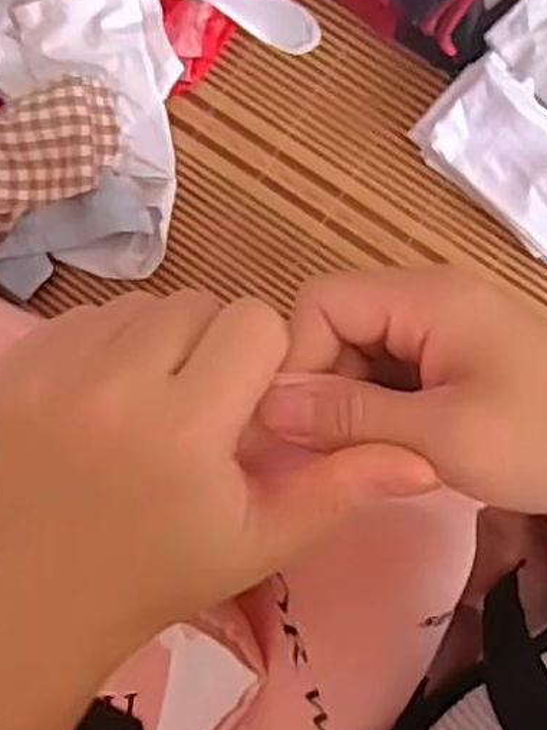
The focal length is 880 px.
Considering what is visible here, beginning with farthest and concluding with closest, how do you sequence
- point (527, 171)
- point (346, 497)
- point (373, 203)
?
point (373, 203), point (527, 171), point (346, 497)

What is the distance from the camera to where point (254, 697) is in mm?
560

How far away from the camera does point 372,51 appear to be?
30.98 inches

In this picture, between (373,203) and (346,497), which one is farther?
(373,203)

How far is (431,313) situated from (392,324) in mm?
11

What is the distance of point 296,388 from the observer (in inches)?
9.70

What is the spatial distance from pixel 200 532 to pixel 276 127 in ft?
2.100

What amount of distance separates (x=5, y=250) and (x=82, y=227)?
74 mm

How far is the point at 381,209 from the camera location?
0.785m

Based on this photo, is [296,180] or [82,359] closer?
[82,359]

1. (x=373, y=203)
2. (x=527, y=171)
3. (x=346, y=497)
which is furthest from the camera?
(x=373, y=203)

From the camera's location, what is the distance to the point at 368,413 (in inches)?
9.22

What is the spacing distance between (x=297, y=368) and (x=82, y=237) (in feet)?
2.026

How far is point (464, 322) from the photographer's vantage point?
0.226 meters

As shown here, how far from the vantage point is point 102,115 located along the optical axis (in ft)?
2.631

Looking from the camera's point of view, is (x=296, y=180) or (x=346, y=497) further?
(x=296, y=180)

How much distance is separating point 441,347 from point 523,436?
0.107 feet

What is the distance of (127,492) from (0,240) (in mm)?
651

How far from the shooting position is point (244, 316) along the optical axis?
9.37 inches

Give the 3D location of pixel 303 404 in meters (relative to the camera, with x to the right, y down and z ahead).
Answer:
(0.009, 0.011, 0.244)

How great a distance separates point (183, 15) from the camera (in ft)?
2.667

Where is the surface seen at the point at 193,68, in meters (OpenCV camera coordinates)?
(-0.071, -0.273, 0.820)

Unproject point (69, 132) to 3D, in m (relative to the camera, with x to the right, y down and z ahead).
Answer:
(-0.171, -0.201, 0.790)
